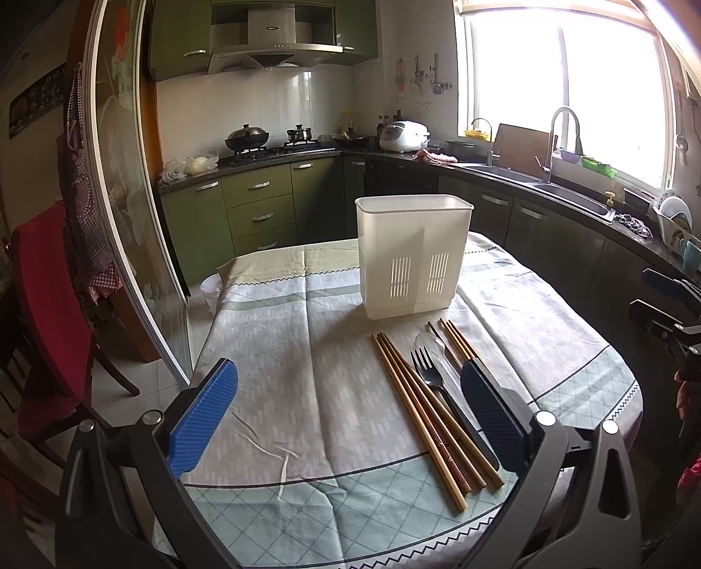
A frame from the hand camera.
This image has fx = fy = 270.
Q: Work out whether the point at (306, 149) or the point at (462, 247) is the more distant one.
A: The point at (306, 149)
Q: Work out whether the point at (447, 202) or the point at (500, 200) is the more distant one.
A: The point at (500, 200)
Q: Work out whether the point at (382, 404) or the point at (233, 303) is the more distant one.
A: The point at (233, 303)
Q: Looking at this photo, what's the depth of the point at (422, 129)? Give it in metres.
A: 1.500 m
Q: How far off is the point at (306, 149) from the point at (382, 404)? Give it in metres.
A: 1.928 m
